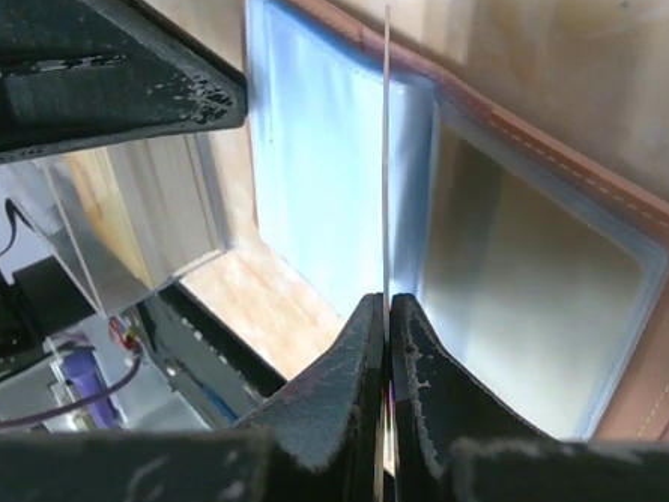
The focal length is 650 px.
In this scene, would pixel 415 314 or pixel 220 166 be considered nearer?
pixel 415 314

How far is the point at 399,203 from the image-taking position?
6.43 inches

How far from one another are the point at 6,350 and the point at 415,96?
495 millimetres

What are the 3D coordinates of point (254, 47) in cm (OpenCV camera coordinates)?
(-2.3, -6.0, 19.0)

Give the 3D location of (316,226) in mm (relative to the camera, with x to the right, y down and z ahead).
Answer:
(-5, -8, 206)

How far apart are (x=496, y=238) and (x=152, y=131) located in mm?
107

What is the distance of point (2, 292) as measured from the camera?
551mm

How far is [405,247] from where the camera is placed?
17.1 cm

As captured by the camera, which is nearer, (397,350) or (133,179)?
(397,350)

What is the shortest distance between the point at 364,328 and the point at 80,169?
0.634ft

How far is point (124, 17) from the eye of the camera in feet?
0.591

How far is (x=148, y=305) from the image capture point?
20.62 inches

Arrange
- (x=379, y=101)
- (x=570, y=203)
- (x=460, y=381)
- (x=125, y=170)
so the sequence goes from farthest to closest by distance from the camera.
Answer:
1. (x=125, y=170)
2. (x=379, y=101)
3. (x=570, y=203)
4. (x=460, y=381)

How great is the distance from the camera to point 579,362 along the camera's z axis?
0.468ft

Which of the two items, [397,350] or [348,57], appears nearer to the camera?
[397,350]

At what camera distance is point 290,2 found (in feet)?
0.579

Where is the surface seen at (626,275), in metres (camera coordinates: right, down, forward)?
(0.057, 0.005, 0.122)

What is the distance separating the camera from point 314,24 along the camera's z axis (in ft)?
0.551

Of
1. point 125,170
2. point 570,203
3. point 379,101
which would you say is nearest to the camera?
point 570,203

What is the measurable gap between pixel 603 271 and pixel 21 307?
0.526 metres

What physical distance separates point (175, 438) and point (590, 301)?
0.115m

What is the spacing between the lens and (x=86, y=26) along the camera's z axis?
0.180 m
